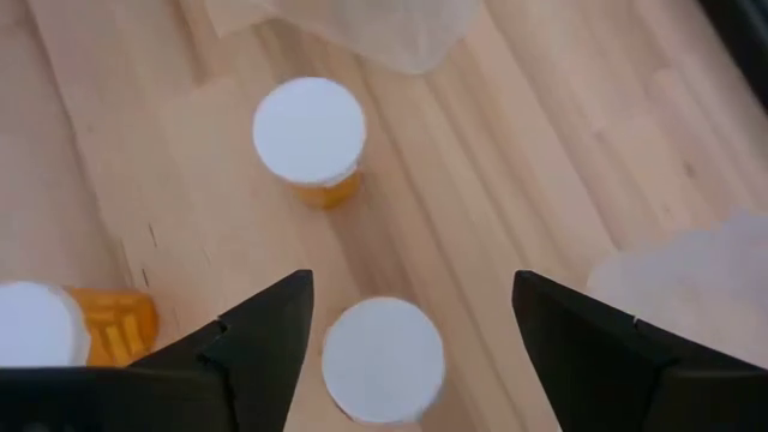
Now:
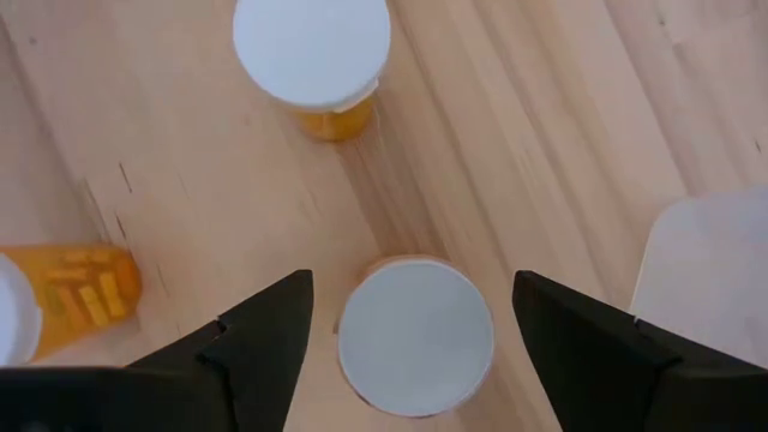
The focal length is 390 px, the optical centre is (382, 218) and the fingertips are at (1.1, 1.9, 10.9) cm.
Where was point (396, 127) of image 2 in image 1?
[376, 198]
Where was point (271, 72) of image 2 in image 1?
[282, 159]
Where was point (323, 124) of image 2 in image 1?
[316, 196]
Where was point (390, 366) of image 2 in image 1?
[363, 381]
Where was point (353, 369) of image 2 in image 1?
[334, 384]
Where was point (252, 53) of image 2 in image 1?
[267, 145]
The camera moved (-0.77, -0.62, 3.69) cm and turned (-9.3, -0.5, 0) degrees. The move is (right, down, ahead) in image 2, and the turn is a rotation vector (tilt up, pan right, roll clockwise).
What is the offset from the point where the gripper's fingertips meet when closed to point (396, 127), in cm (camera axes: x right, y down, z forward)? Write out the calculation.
Same point in image 1: (376, 198)
Lens distortion: small
Corrected for the turn = (376, 198) rotated by (9.3, 0.5, 0) degrees = (379, 133)
Shift in x = 379 - 396 = -17 px
Pixels from centre = 379 - 382 = -3 px
Depth = (focal length * move right - pixels from centre * move ahead) / shift = (390 * (-0.77) - (-3) * 3.69) / (-17) = (-300.3 - (-11.07)) / (-17) = -289.23 / (-17) = 17.0 cm
Right of the camera = (x - centre x) * depth / focal length = (396 - 382) * 17.0 / 390 = 0.6 cm
Down from the camera = (y - centre y) * depth / focal length = (127 - 218) * 17.0 / 390 = -4.0 cm
From the fingertips = (right, down, depth) - fingertips = (0.6, -4.0, 17.0) - (1.1, 1.9, 10.9) = (-0.5, -5.9, 6.1) cm
If I closed now, would that point be between the fingertips? no
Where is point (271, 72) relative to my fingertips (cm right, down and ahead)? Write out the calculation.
Same point in image 1: (282, 159)
Lens distortion: small, but the parallax is too slight for a reliable depth
Depth ~ 10.9 cm
Right of the camera = (x - centre x) * depth / focal length = (271 - 382) * 10.9 / 390 = -3.1 cm
Down from the camera = (y - centre y) * depth / focal length = (72 - 218) * 10.9 / 390 = -4.1 cm
From the fingertips = (right, down, depth) - fingertips = (-3.1, -4.1, 10.9) - (1.1, 1.9, 10.9) = (-4.2, -6.0, 0.0) cm
If I closed now, would that point be between the fingertips? no
